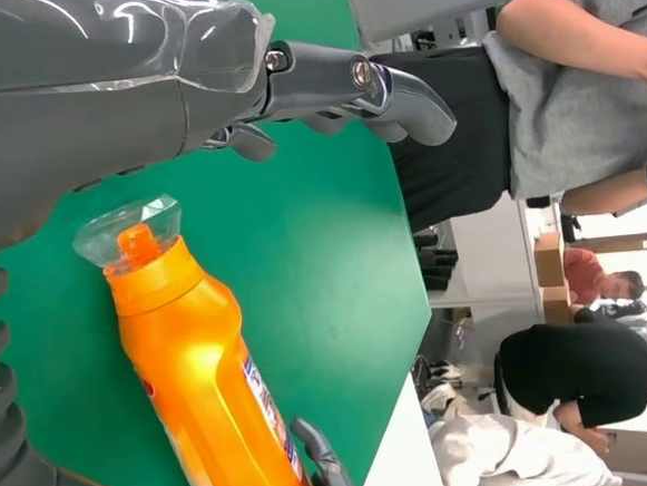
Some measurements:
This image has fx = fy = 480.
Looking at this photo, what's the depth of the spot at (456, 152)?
~29.9 inches.
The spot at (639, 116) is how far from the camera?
~27.6 inches.
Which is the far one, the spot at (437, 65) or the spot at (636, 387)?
The spot at (636, 387).
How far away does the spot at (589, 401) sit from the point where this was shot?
~64.9 inches.
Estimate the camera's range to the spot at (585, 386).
~64.8 inches.
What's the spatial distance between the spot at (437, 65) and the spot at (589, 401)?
~56.5 inches.
